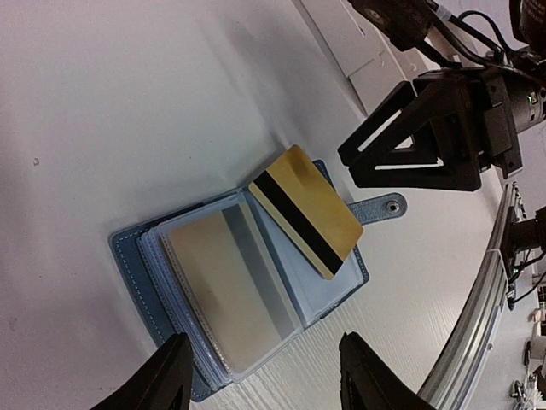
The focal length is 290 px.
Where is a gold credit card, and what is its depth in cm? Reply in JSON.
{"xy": [293, 190], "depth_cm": 19.5}
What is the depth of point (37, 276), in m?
0.115
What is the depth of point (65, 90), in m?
0.143
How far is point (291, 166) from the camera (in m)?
0.199
